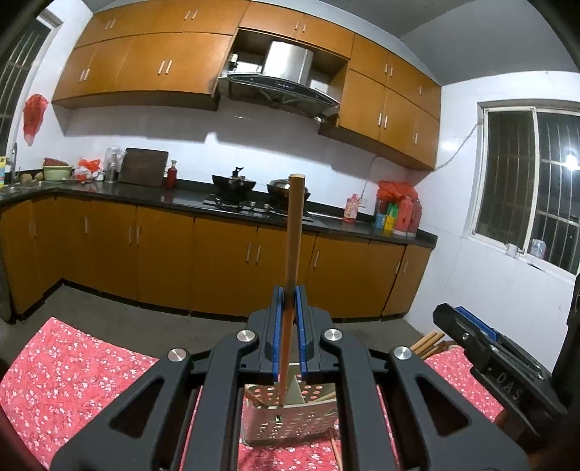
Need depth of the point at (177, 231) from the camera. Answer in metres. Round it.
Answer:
1.19
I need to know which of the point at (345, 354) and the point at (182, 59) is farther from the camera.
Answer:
point at (182, 59)
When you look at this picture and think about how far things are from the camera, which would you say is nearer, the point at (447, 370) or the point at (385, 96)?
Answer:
point at (447, 370)
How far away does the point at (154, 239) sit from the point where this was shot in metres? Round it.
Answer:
1.16
